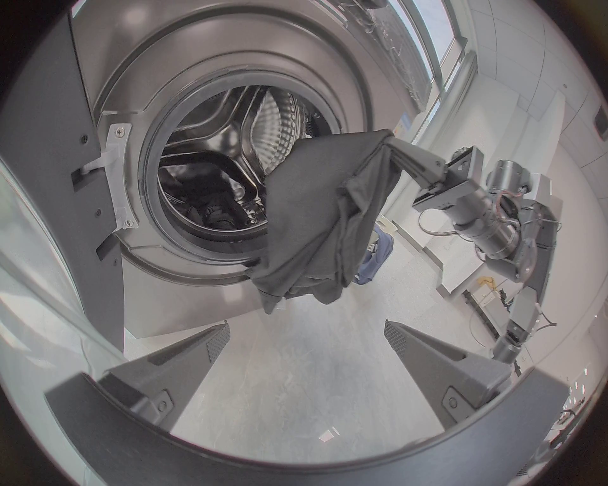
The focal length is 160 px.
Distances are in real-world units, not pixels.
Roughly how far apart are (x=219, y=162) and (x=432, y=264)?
107.03 inches

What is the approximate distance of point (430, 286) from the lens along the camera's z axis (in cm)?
146.4

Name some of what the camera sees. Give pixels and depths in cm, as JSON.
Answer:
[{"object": "cloth", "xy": [322, 216], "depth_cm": 16.4}, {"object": "drum", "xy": [212, 212], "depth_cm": 39.3}]

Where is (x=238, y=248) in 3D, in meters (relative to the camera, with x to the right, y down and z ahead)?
(-0.137, 0.012, 0.335)

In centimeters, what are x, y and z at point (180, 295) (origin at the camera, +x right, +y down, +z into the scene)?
(-25.7, 11.1, 28.7)

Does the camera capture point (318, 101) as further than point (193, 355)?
Yes

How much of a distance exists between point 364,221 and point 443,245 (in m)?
2.720

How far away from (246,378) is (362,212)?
0.533 meters

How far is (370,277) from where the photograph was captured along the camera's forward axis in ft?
2.473

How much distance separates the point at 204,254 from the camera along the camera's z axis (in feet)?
0.854

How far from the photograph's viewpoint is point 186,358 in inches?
2.09

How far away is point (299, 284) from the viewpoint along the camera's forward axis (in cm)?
22.3

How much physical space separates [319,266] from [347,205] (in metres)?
0.078

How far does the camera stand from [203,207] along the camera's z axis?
410mm

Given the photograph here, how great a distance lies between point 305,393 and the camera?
406 millimetres

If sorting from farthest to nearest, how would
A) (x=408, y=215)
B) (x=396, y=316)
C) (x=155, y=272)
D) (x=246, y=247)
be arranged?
(x=408, y=215) > (x=396, y=316) > (x=246, y=247) > (x=155, y=272)

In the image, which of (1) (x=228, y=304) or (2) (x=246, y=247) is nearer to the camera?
(2) (x=246, y=247)

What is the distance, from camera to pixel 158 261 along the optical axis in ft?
0.703
